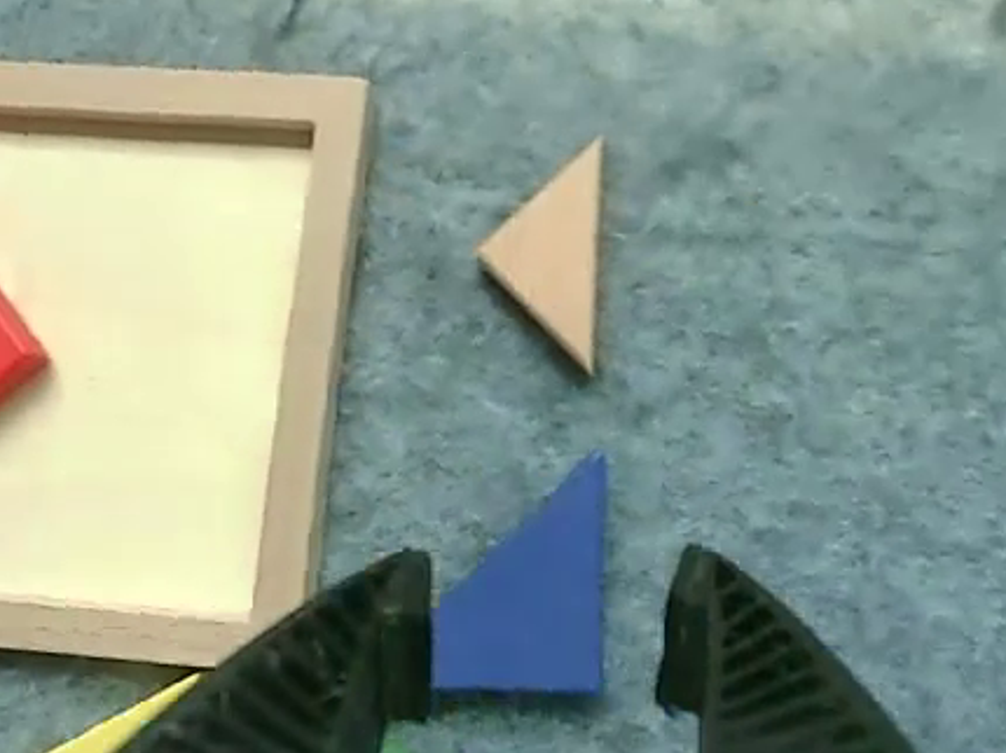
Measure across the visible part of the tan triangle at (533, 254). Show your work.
Physical size ≈ 2.3 cm
Edges: (478, 252), (597, 257)
Apparent size = √((597 − 478)² + (257 − 252)²) = 119 px
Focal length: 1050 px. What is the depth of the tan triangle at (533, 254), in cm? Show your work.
Depth = focal length × physical size / apparent size = 1050 × 2.3 / 119 = 20.3 cm
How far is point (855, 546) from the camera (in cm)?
20.2
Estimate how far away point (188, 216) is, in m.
0.221
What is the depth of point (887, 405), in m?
0.205
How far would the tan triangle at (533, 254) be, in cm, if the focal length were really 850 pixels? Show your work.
Depth = focal length × physical size / apparent size = 850 × 2.3 / 119 = 16.4 cm
